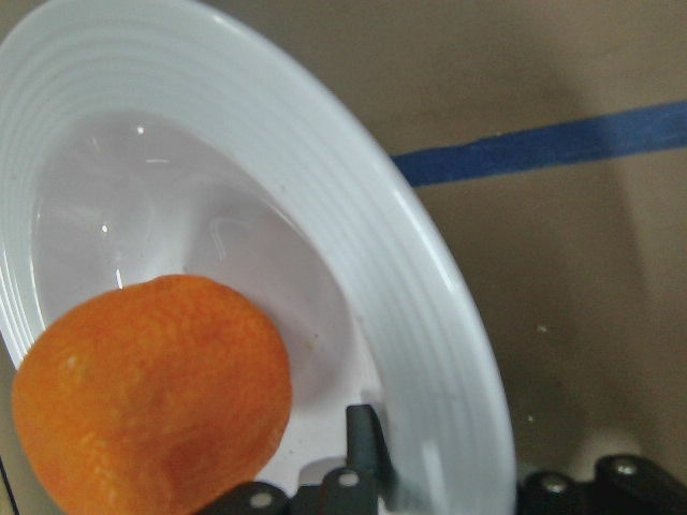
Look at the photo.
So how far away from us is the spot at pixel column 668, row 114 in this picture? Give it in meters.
0.101
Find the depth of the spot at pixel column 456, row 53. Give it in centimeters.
11.9
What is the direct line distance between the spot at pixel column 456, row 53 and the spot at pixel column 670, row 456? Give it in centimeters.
10.8
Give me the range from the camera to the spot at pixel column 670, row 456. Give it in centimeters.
11.7
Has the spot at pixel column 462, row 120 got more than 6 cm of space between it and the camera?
yes
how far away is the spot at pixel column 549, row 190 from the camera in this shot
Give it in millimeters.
116
